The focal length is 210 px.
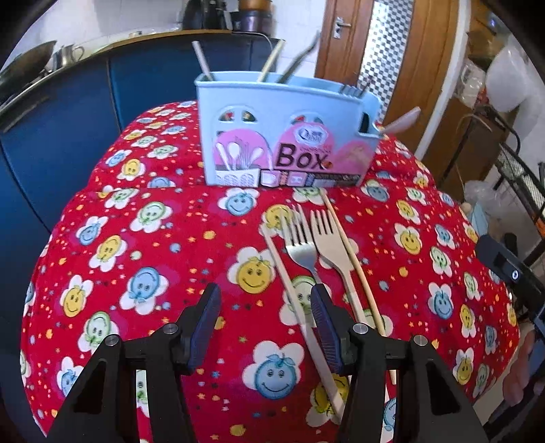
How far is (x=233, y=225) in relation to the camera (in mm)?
180

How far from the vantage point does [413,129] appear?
1.089 m

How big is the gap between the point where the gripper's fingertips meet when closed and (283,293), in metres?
0.020

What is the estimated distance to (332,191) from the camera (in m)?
0.221

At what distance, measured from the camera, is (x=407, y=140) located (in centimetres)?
116.8

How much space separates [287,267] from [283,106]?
130mm

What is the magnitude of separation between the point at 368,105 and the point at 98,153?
0.712 metres

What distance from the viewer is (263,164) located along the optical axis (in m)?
0.194

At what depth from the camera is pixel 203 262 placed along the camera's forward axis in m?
0.154

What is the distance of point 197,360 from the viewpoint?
0.069 metres

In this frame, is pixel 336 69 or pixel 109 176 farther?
pixel 336 69

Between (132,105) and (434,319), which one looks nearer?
(434,319)

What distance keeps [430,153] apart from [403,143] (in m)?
0.251

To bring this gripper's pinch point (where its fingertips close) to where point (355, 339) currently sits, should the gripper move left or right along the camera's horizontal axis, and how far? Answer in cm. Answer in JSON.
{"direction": "right", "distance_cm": 3.6}

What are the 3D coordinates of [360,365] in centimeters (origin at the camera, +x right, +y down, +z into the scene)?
(3.2, 4.5, 5.7)

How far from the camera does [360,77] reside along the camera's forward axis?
102.8cm

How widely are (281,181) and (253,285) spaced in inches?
4.57

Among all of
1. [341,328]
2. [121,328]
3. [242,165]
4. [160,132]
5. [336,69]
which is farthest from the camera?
[336,69]

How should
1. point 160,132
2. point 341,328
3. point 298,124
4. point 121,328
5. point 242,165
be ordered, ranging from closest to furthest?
1. point 341,328
2. point 121,328
3. point 298,124
4. point 242,165
5. point 160,132

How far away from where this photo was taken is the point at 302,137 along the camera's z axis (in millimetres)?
174

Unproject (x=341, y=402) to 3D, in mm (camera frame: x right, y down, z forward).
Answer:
(46, 107, 95)

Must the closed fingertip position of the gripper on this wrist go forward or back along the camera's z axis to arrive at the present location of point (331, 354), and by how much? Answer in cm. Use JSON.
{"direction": "back", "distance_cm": 5.5}

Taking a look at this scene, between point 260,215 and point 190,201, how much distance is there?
2.76 inches

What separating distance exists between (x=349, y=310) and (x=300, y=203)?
0.111m

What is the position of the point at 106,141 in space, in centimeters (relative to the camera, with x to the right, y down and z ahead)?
(-51.2, -29.0, 47.3)

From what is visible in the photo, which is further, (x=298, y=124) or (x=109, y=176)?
(x=109, y=176)

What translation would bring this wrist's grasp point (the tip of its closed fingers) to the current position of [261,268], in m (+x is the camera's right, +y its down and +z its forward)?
(-0.005, -0.009, 0.026)
